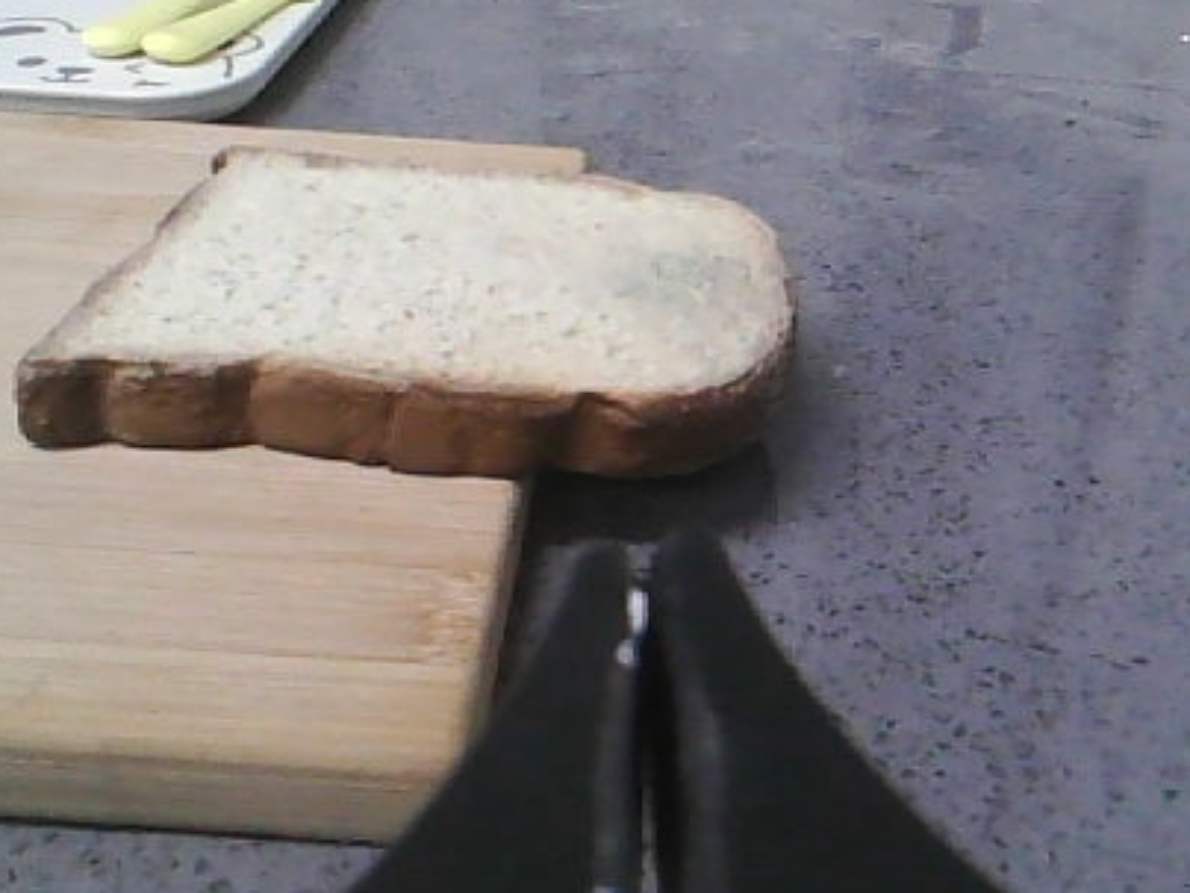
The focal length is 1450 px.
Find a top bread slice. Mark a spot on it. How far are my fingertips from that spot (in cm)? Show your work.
Where the fingertips would meet: pixel (670, 650), depth ≈ 11.7 cm
Top bread slice: pixel (337, 307), depth ≈ 28.8 cm
Forward = object depth − fingertip depth = 28.8 − 11.7 = 17.1 cm
Right of the fingertips ≈ -6.2 cm
Down from the fingertips ≈ -2.1 cm
Distance = √(forward² + right² + down²) = √(17.1² + (-6.2)² + (-2.1)²) = 18.3 cm
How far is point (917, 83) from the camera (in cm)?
54.3
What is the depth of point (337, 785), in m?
0.20
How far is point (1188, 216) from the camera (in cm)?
43.7
